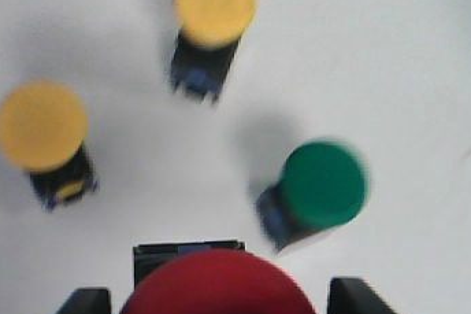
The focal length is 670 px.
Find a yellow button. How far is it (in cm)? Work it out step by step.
Position in the image: (41, 115)
Opposite edges: (7, 158), (73, 92)
Size in the image = sqrt((73 - 7)^2 + (158 - 92)^2) = 93 px
Physical size ≈ 3.9 cm
Depth = focal length * physical size / size in the image = 670 * 3.9 / 93 = 28.1 cm
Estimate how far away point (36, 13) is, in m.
0.387
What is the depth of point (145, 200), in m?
0.360
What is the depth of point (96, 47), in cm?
38.4
